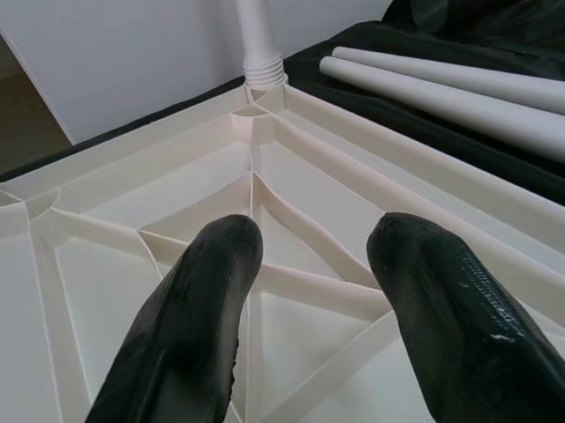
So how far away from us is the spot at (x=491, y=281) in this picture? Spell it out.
Six centimetres.
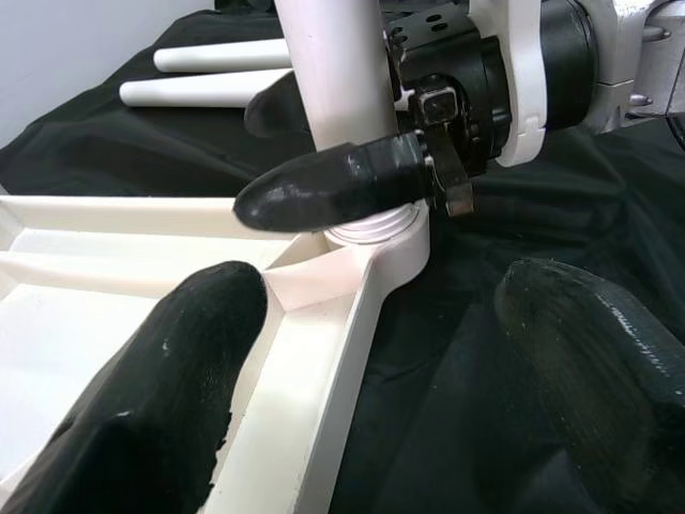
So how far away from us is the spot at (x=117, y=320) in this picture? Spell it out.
Twenty-five centimetres.
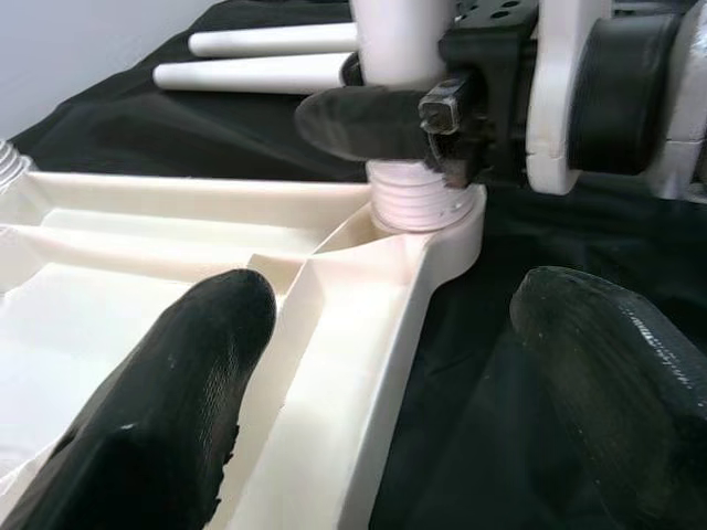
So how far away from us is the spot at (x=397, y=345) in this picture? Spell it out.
Eighteen centimetres.
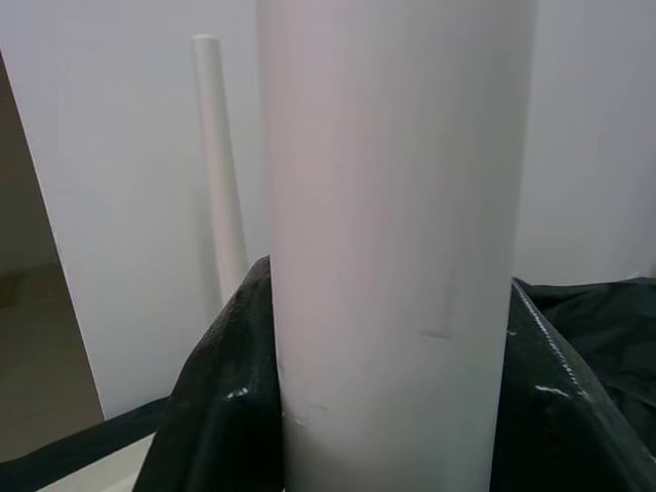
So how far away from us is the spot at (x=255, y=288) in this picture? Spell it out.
Seven centimetres.
